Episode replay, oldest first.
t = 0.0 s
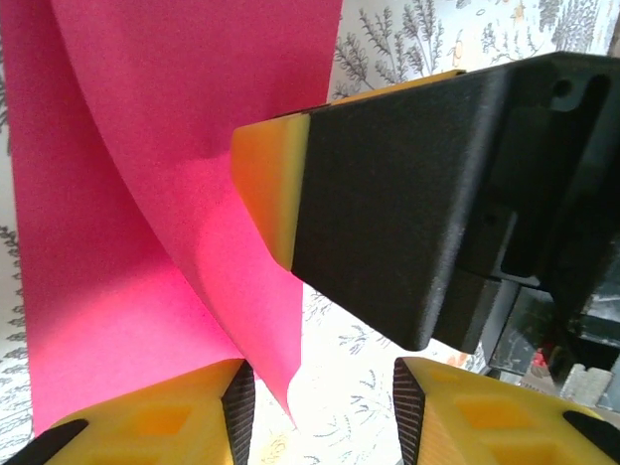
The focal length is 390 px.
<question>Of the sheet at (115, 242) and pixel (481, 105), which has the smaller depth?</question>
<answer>pixel (481, 105)</answer>
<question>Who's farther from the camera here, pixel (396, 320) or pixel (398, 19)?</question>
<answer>pixel (398, 19)</answer>
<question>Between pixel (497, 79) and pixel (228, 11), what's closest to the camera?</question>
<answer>pixel (497, 79)</answer>
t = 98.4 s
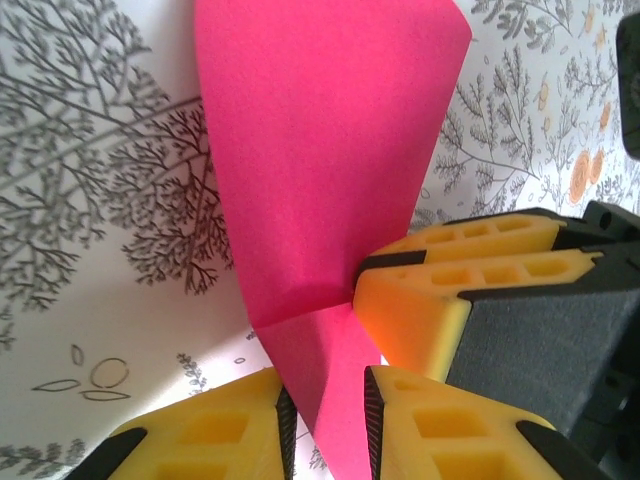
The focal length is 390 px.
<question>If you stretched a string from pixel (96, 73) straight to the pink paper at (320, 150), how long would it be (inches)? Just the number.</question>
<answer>2.2</answer>
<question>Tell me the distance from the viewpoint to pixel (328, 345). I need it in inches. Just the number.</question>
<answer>4.7</answer>
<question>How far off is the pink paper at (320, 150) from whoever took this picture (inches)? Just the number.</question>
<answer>4.2</answer>
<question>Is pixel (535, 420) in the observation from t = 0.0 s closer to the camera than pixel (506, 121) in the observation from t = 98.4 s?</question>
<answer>yes</answer>
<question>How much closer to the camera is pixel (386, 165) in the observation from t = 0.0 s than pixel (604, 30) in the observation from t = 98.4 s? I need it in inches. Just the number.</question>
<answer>7.0</answer>
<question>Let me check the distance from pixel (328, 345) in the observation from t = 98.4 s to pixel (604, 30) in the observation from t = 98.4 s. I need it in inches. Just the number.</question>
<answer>11.0</answer>
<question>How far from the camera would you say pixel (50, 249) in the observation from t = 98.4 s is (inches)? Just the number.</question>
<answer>2.9</answer>
